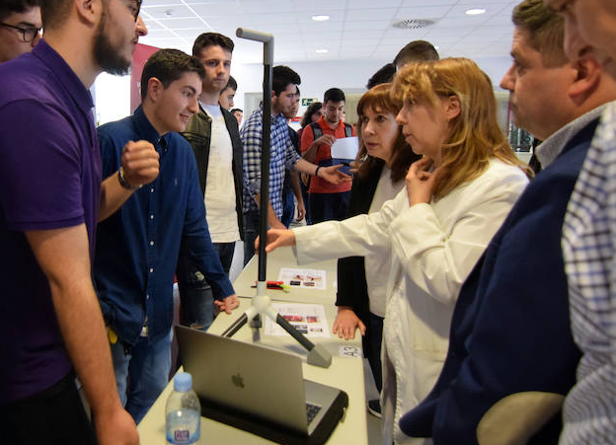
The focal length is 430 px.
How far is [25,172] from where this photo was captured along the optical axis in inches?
30.4

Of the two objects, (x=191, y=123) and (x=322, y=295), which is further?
(x=191, y=123)

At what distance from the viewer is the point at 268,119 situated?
3.83 feet

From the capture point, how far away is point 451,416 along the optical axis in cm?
78

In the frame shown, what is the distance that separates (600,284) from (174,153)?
1532mm

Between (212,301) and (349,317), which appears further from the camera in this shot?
(212,301)

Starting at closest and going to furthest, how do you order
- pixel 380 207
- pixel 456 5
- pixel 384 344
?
pixel 384 344, pixel 380 207, pixel 456 5

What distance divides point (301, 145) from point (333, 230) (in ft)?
10.8

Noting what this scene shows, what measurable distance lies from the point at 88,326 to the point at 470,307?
75cm

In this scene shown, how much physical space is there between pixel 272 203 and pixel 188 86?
1427 mm

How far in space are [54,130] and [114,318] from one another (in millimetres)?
834

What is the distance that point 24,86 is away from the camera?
811 mm

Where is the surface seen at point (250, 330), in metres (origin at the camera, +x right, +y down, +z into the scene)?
(-0.19, 0.34, 1.37)

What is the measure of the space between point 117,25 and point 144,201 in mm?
659

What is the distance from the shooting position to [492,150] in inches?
49.0

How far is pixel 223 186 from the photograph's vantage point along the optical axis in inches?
100

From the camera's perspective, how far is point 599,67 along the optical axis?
86cm

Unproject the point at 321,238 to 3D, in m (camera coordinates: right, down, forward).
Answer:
(0.04, 0.06, 1.55)

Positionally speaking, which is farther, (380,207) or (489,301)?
(380,207)

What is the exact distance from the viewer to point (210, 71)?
2.47 metres

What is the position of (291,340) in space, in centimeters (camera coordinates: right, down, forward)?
(-5, 37, 133)

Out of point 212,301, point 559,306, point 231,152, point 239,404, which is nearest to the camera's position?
point 559,306

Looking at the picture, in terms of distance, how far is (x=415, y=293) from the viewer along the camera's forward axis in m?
1.27
